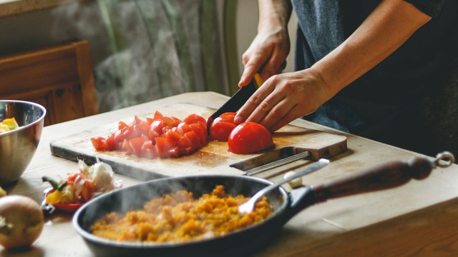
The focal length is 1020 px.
The longest side of the wooden cutting board is approximately 47 centimetres.
The estimate for the length of the chopped tomato @ column 157, row 137 is 19 centimetres.
The span of the cooked scrambled food in pan along its longest direction is 23 centimetres.
